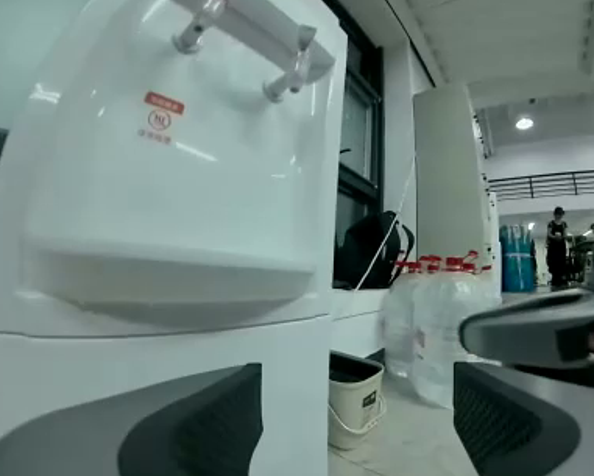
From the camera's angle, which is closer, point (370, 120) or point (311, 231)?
point (311, 231)

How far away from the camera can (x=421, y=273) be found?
859mm

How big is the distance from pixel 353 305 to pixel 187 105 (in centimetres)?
82.5

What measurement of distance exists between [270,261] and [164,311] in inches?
3.23

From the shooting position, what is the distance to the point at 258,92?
250 millimetres

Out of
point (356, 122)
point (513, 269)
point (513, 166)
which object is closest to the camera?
point (356, 122)

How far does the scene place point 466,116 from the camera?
3.850 feet

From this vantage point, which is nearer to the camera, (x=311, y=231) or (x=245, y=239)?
(x=245, y=239)

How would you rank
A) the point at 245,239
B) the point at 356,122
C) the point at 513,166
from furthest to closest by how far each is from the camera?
the point at 513,166 > the point at 356,122 > the point at 245,239

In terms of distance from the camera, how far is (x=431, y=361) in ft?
2.08

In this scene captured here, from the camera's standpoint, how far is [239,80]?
0.23 meters

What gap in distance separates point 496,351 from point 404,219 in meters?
1.41

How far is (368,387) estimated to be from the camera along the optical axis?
0.47 m

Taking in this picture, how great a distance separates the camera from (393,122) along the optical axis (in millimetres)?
1577

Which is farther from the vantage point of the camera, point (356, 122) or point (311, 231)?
point (356, 122)

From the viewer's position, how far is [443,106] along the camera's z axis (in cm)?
130.6

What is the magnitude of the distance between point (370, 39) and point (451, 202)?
172.2 cm

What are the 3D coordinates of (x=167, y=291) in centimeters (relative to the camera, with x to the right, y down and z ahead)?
(-8.2, 3.2, 14.4)

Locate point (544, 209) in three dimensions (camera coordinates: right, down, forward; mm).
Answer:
(6571, -942, 4180)

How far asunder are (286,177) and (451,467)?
0.67 m

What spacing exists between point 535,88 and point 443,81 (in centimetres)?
113.0

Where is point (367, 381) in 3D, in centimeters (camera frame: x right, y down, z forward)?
(14.8, 33.0, 46.5)

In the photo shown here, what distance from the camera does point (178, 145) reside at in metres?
0.20
